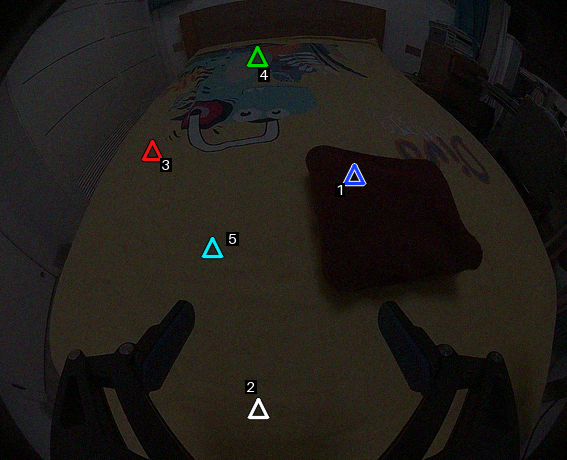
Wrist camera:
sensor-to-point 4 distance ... 0.908 m.
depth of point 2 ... 0.199 m.
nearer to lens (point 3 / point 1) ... Point 1.
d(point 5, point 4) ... 1.220 m.
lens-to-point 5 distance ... 0.316 m.
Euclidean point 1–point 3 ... 0.532 m.
